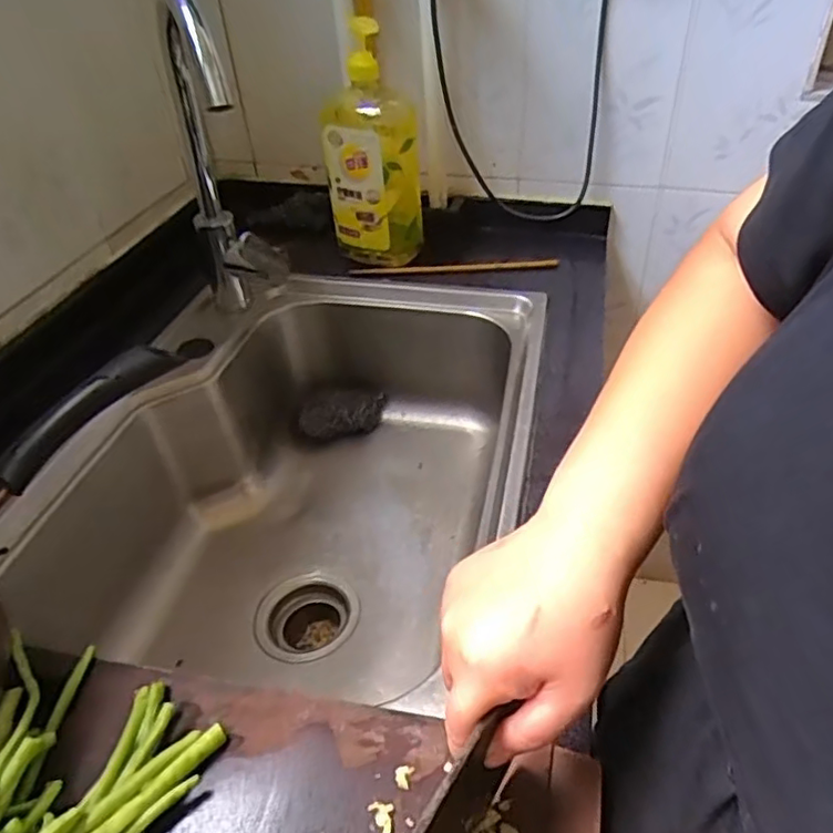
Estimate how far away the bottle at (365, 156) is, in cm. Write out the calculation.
Edges: (362, 15), (376, 265)
Actual span ≈ 31.3 cm
Span in pixels = √((376 - 362)² + (265 - 15)²) = 250 px
Focal length ≈ 660 px
Distance from the camera = focal length × actual span / span in pixels = 660 × 31.3 / 250 = 82.6 cm
